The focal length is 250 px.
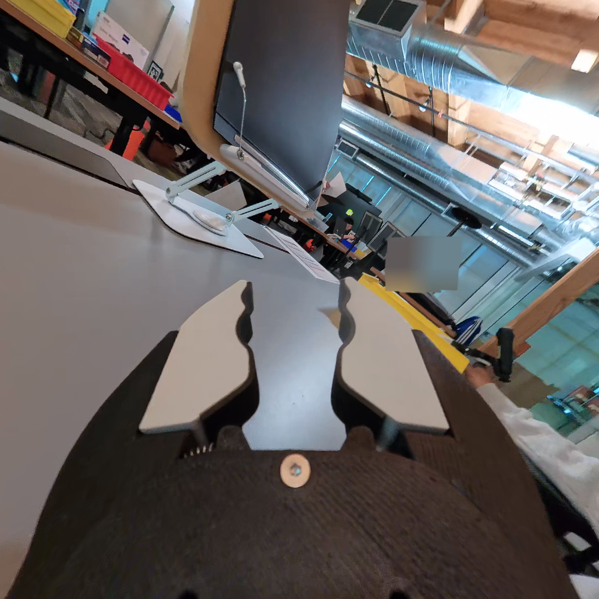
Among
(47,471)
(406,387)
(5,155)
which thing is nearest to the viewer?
(406,387)

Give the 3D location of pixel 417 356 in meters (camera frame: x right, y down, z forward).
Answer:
(0.038, 0.018, 0.081)

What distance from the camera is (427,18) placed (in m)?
3.02

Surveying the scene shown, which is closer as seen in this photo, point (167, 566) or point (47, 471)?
point (167, 566)

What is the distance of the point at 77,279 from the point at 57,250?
1.40 inches

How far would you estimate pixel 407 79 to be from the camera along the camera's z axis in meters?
4.25

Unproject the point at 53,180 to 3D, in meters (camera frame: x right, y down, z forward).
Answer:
(-0.267, -0.129, 0.272)

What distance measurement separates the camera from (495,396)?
546 millimetres

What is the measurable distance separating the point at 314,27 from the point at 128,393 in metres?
0.57

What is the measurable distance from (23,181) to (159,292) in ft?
0.55

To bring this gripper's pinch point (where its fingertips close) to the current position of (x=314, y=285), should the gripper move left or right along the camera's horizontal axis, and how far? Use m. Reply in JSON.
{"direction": "right", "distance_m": 0.040}

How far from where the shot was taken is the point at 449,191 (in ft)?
16.39

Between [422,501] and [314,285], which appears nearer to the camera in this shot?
[422,501]

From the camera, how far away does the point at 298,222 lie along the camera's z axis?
3.01 m

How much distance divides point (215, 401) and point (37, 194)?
1.001 feet

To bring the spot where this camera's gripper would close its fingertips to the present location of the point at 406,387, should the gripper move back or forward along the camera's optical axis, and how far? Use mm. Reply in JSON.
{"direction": "back", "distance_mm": 74}

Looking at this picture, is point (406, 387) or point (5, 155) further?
point (5, 155)

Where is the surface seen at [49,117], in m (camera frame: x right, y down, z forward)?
(-2.269, -1.650, 2.277)

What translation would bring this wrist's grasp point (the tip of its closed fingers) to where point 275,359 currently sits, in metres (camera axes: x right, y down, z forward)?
(-0.024, 0.073, 0.125)

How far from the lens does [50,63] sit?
106.3 centimetres

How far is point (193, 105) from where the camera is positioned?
27.5 cm

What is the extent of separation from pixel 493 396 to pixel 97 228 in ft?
2.46

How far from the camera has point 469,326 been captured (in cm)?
197.8

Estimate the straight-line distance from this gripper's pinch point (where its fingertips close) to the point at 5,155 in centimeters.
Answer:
34.0

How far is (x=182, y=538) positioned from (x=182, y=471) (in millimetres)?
11

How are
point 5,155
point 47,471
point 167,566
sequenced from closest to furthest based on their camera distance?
point 167,566
point 47,471
point 5,155

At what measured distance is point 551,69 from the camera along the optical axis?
6.525ft
